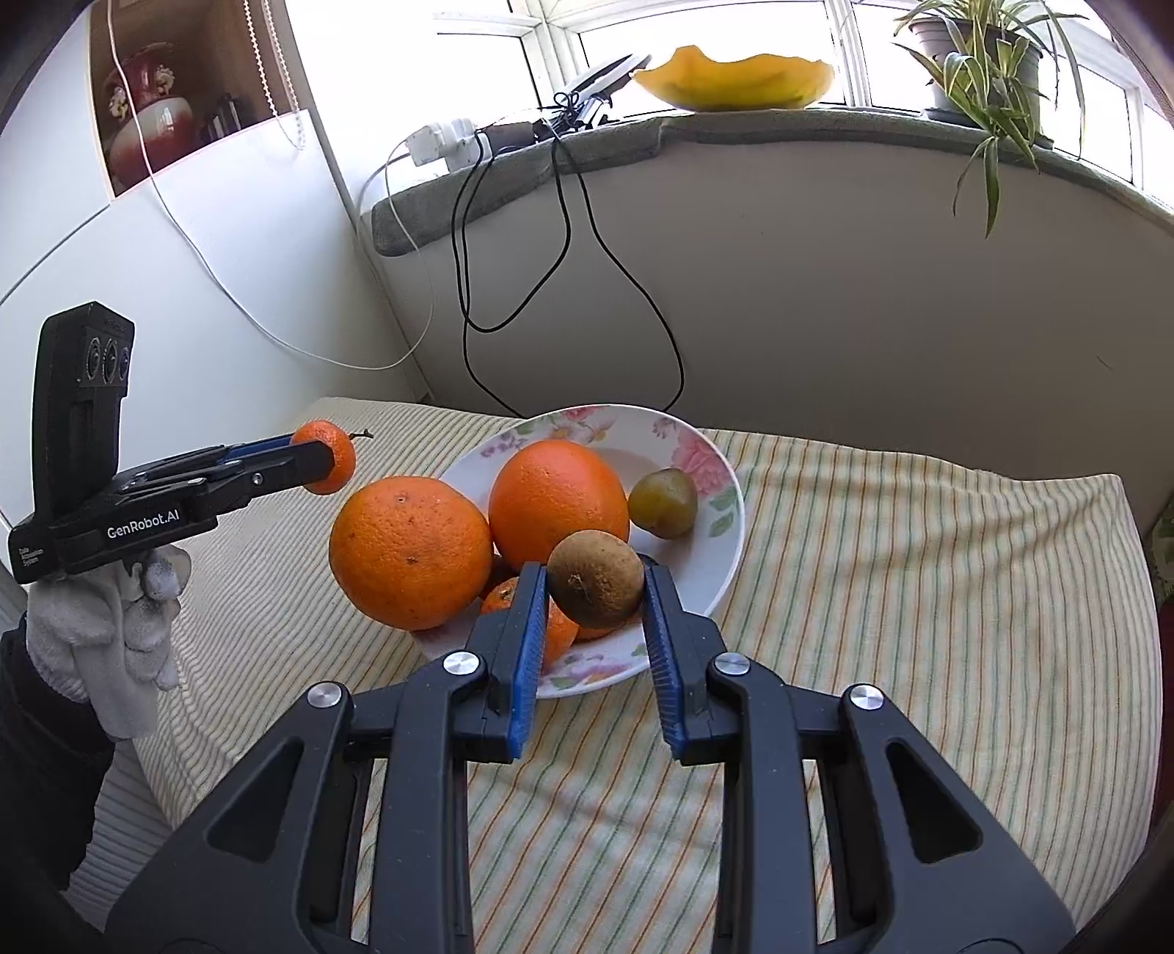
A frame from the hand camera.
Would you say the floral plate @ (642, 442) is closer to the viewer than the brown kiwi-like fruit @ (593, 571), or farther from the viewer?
farther
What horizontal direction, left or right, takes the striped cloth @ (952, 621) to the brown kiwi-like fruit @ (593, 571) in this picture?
left
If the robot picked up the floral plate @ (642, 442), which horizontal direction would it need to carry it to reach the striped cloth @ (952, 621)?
right
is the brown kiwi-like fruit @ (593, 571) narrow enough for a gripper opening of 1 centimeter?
nope
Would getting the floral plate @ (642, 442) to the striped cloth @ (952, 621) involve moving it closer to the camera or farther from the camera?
closer
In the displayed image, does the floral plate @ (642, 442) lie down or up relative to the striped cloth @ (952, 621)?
up
